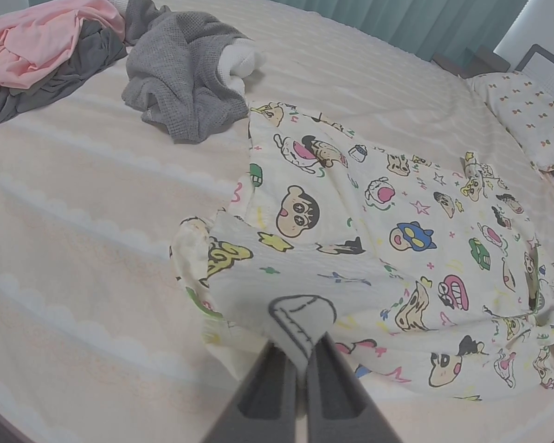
What is the distance between the camera and the spot at (497, 107)? Tell me briefly.
The depth is 72.6 centimetres.
What is the distance between the camera and the spot at (126, 317)? Tell me briefly.
The depth is 14.9 centimetres.
What is the distance between the camera and the spot at (241, 22)? Tell me briefly.
The depth is 53.1 centimetres.
What is the distance between the camera and the spot at (357, 37)? Tell me briefly.
The depth is 75.1 centimetres.
What is the distance between the camera and the spot at (193, 356)? Tell me briefly.
The depth is 14.6 centimetres.
What is the distance between the camera and the spot at (176, 303)? Tell me briefly.
The depth is 16.4 centimetres.
Checking: how far is the spot at (421, 48) from my camera right now? Tell me briefly.
Looks like 114.4 centimetres.
Please estimate how far the spot at (357, 37) lies from the spot at (176, 303). Tell me briefly.
Straight line: 104.4 centimetres.
